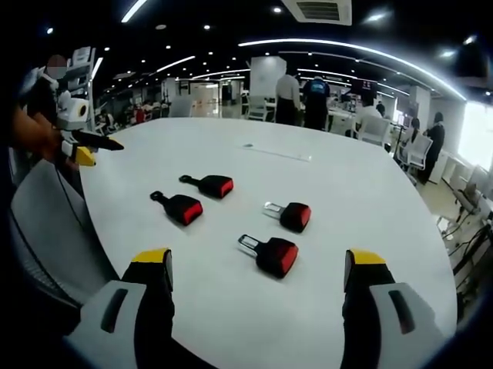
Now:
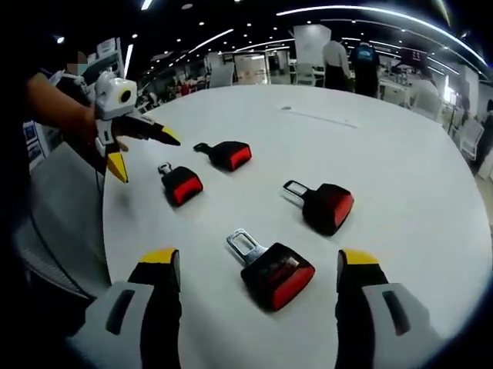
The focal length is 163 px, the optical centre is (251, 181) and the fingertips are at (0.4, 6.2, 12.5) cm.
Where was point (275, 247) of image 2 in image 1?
[272, 240]
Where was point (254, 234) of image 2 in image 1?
[253, 237]
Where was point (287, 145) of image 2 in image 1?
[257, 178]
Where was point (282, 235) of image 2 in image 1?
[271, 235]
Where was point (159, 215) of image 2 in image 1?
[169, 232]
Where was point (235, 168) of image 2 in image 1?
[223, 196]
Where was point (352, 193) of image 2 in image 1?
[309, 206]
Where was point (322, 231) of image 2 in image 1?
[295, 231]
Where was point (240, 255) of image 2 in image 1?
[250, 248]
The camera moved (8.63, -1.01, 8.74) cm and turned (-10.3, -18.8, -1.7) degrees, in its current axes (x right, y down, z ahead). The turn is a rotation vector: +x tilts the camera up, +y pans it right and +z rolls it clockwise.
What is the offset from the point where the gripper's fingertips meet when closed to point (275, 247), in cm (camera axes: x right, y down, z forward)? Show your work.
Match in image 1: (272, 240)
Lens distortion: small
Corrected for the turn = (272, 240) rotated by (10.3, 18.8, 1.7) degrees = (327, 214)
Parallax in x = 327 - 275 = 52 px
Pixels from centre = 327 - 251 = 76 px
Depth = (focal length * move right - pixels from centre * move ahead) / parallax = (163 * 8.63 - 76 * 8.74) / 52 = (1406.69 - 664.24) / 52 = 742.45 / 52 = 14.3 cm
Right of the camera: about 2.3 cm
Down from the camera: about 6.2 cm
From the fingertips = (right, down, depth) - fingertips = (2.3, 6.2, 14.3) - (0.4, 6.2, 12.5) = (1.9, 0.0, 1.8) cm
Would closing now pinch that exact spot? no
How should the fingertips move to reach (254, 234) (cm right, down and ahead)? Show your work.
Match in image 1: (253, 237)
Lens distortion: small
Corrected for the turn = (253, 237) rotated by (10.3, 18.8, 1.7) degrees = (306, 209)
Parallax in x = 306 - 254 = 52 px
Pixels from centre = 306 - 251 = 55 px
Depth = (focal length * move right - pixels from centre * move ahead) / parallax = (163 * 8.63 - 55 * 8.74) / 52 = (1406.69 - 480.7) / 52 = 925.99 / 52 = 17.8 cm
Right of the camera: about 0.4 cm
Down from the camera: about 6.1 cm
From the fingertips = (right, down, depth) - fingertips = (0.4, 6.1, 17.8) - (0.4, 6.2, 12.5) = (0.0, -0.1, 5.3) cm
Would closing now pinch that exact spot? no
